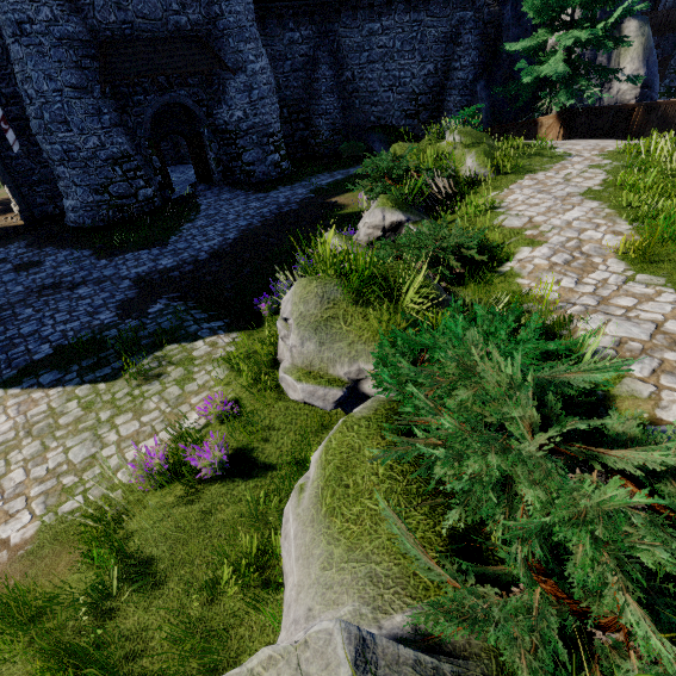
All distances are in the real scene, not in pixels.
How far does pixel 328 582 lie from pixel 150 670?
248cm

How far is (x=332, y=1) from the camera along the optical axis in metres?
22.3

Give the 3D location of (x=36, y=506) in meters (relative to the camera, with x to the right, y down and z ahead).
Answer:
(-4.61, 2.58, 5.53)

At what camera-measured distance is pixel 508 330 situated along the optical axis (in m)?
3.89

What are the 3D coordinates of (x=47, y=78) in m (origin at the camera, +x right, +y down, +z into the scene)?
(-11.28, -10.02, 14.69)

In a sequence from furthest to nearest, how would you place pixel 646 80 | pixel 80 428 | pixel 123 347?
pixel 646 80
pixel 123 347
pixel 80 428

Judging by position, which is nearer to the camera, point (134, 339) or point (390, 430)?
point (390, 430)

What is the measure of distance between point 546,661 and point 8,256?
20135 mm

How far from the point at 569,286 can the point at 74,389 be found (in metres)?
9.19

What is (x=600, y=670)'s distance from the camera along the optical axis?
77.5 inches

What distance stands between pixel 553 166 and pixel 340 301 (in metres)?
9.14

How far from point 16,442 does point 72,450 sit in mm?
1219

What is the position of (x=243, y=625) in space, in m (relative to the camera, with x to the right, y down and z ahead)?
(-0.98, 2.98, 3.80)

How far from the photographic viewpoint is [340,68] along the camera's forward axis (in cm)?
2433

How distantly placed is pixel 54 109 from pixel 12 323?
33.5ft

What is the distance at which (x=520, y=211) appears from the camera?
26.5 feet

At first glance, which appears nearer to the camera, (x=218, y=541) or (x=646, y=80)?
(x=218, y=541)

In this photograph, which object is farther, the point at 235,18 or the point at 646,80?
the point at 646,80

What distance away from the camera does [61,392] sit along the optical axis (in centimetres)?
760

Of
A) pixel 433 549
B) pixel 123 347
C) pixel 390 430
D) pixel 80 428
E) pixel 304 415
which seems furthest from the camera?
pixel 123 347

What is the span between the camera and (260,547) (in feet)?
13.6

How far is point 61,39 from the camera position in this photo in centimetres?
1461

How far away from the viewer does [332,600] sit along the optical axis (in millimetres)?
2505
